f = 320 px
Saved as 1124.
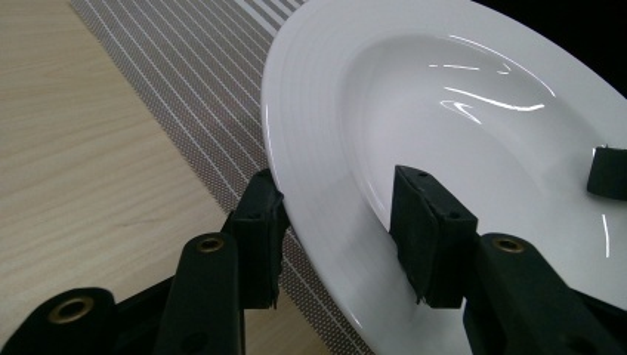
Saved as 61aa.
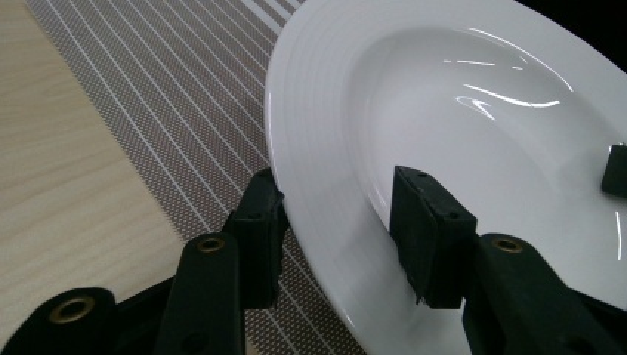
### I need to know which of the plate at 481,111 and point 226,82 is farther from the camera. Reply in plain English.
Point 226,82, it's more distant.

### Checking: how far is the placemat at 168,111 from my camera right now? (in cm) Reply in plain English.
Maybe 19.9 centimeters.

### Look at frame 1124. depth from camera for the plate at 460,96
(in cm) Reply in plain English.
Approximately 18.3 centimeters.

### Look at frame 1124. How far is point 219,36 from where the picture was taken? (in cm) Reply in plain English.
I'd say 30.6 centimeters.

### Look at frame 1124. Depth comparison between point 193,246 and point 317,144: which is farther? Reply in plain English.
Point 317,144 is further.

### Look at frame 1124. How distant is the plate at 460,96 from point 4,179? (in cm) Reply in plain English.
25.6 centimeters or so.

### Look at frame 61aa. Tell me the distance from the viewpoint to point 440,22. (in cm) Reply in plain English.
I'd estimate 16.9 centimeters.

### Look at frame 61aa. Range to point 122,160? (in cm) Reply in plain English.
Depth: 17.2 centimeters.

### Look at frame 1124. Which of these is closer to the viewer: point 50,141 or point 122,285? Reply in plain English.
Closer: point 122,285

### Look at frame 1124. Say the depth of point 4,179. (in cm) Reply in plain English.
Somewhere near 17.3 centimeters.

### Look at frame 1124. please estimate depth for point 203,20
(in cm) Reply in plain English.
About 31.5 centimeters.

